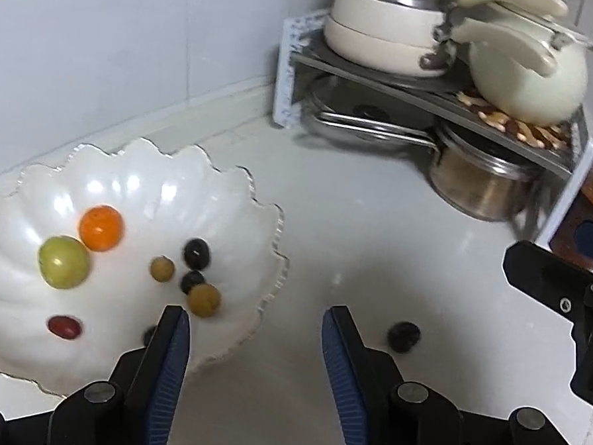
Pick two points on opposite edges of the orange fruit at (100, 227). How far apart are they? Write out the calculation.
True span ~ 4.5 cm
Opposite edges: (85, 212), (118, 245)
Span in pixels = sqrt((118 - 85)**2 + (245 - 212)**2) = 47 px
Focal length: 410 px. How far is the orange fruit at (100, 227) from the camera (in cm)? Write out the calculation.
Distance from the camera = focal length * true span / span in pixels = 410 * 4.5 / 47 = 39.3 cm
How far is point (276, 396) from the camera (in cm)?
28.8
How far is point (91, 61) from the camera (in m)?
0.388
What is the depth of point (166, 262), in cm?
35.7
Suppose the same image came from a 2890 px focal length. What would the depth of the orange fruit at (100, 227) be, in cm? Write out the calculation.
Distance from the camera = focal length * true span / span in pixels = 2890 * 4.5 / 47 = 276.7 cm
